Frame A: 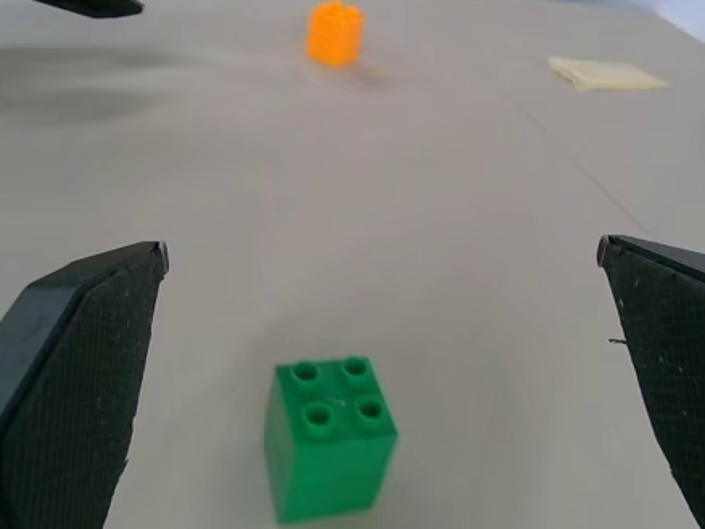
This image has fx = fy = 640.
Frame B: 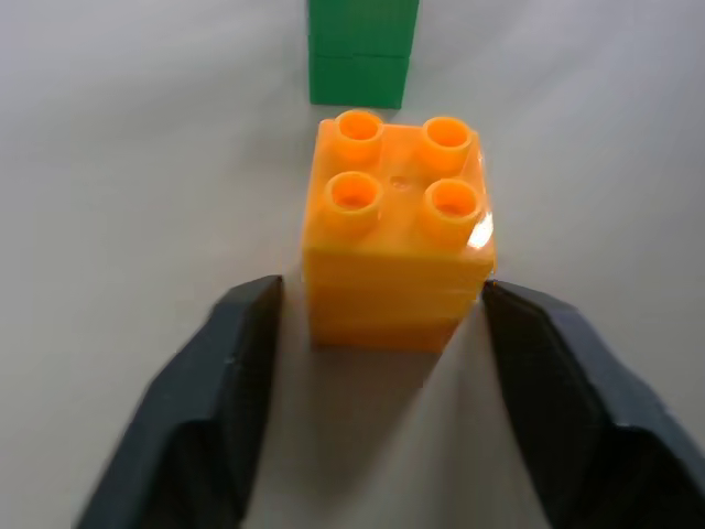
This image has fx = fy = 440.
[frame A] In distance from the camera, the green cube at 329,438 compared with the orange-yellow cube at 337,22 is closer.
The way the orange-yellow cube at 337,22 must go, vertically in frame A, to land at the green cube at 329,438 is down.
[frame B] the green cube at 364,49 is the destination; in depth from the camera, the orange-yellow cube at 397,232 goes farther
